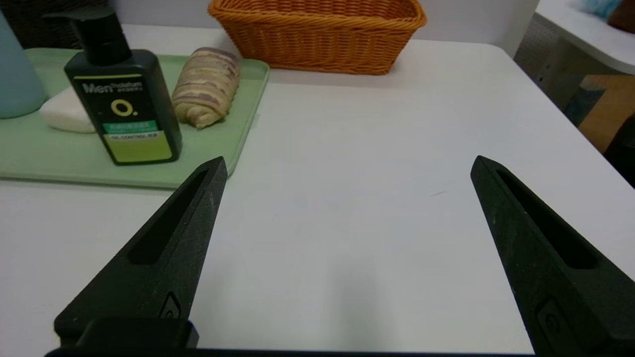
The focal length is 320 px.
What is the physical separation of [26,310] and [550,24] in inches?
39.35

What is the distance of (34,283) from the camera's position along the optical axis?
226 millimetres

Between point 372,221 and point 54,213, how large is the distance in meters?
0.272

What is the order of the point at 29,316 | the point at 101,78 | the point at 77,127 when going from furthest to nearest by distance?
the point at 77,127, the point at 101,78, the point at 29,316

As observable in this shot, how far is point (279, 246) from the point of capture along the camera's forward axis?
257 millimetres

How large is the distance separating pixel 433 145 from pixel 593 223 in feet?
0.525

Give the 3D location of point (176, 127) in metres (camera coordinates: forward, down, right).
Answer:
(0.318, -0.052, -0.142)

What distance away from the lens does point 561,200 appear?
12.04 inches

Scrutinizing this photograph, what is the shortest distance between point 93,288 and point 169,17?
0.669 metres

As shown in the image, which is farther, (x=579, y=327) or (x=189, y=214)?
(x=189, y=214)

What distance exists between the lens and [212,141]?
34.9 centimetres

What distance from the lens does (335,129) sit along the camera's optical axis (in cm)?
37.8

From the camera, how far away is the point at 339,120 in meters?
0.391

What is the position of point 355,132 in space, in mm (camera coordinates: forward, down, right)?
(377, -57, 41)

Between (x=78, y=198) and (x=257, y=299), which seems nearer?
(x=257, y=299)

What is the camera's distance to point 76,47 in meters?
0.498

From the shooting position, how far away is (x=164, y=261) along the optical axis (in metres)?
0.073

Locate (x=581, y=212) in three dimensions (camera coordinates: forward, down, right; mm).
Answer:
(296, 30, 242)

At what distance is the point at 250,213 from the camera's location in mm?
281

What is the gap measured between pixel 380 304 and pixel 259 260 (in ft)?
0.312

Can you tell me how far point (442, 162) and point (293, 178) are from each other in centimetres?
15.8

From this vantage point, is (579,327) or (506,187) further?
(506,187)

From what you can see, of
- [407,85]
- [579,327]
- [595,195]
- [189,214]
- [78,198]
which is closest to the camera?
[579,327]
